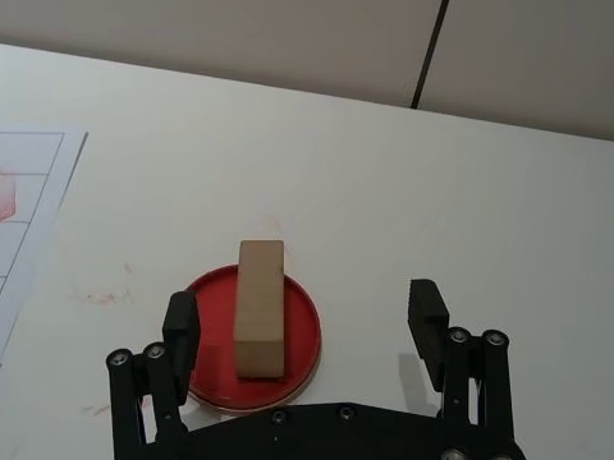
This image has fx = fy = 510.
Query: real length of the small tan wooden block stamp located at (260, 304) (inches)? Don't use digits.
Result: Two inches.
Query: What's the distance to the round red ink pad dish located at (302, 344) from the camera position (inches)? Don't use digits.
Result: Eight inches.
